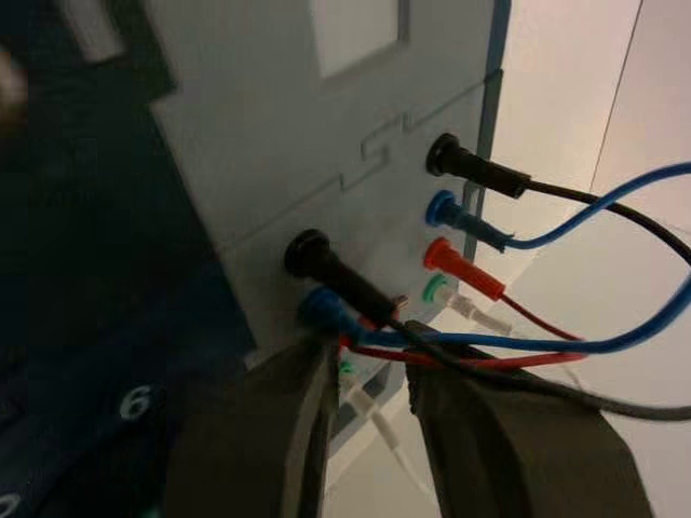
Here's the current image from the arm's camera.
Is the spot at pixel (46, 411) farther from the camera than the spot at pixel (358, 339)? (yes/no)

No

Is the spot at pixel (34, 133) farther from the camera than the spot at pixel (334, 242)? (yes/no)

No

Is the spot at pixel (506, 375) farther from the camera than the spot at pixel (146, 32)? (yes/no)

Yes

